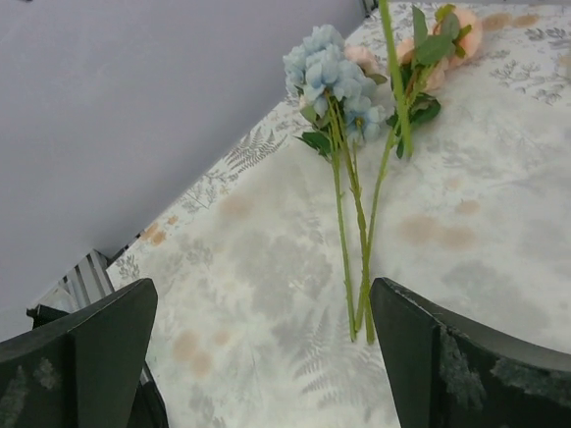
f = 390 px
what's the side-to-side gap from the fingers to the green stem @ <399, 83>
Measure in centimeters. 17.5 cm to the right
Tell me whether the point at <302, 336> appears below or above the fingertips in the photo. below
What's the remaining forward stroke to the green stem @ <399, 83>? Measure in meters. 0.383 m
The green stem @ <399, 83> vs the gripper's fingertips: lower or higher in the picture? higher
